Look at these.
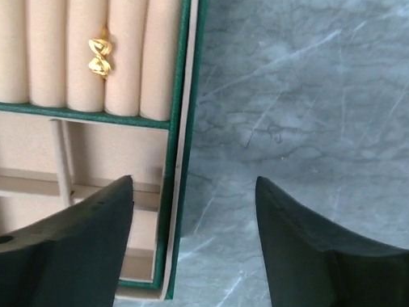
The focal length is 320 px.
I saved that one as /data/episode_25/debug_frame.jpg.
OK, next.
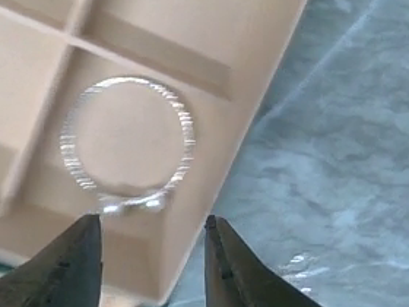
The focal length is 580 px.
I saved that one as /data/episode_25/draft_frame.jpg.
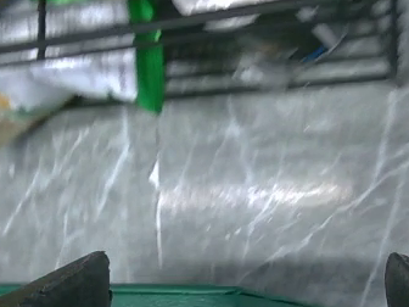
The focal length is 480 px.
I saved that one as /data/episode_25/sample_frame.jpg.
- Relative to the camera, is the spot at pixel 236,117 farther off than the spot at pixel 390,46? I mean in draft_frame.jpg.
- no
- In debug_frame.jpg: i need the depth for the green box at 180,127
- 5.4 inches.
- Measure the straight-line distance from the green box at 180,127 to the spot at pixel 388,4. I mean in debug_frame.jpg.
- Best guess: 5.7 inches.
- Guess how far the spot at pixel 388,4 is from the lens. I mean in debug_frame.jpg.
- Somewhere near 7.0 inches.
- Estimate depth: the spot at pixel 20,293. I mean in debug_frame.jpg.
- About 2.4 inches from the camera.
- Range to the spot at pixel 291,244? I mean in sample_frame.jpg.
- I'd say 15.1 inches.
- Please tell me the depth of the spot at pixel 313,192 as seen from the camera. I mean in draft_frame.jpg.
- I'd estimate 11.5 inches.
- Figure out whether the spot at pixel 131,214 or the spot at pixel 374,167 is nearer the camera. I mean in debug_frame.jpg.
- The spot at pixel 131,214 is closest.
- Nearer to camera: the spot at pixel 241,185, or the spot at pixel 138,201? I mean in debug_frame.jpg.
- It looks like the spot at pixel 138,201 is nearer.
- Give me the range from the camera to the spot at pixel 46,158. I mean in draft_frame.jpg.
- Maybe 10.2 inches.
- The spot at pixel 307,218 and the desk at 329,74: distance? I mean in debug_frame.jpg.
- 5.0 inches or so.
